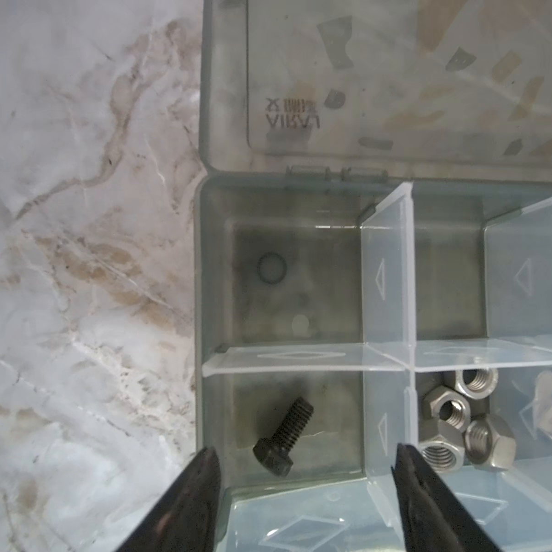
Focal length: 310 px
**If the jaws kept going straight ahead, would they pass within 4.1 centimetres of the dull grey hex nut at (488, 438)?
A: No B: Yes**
A: No

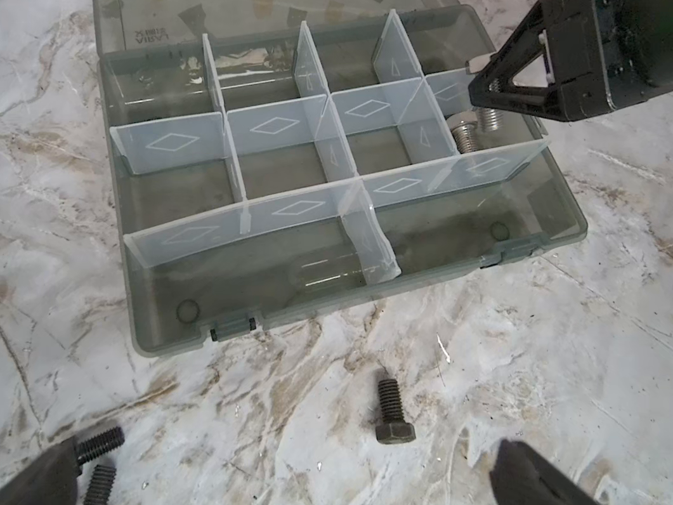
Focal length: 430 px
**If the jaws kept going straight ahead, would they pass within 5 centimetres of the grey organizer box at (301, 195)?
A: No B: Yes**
B: Yes

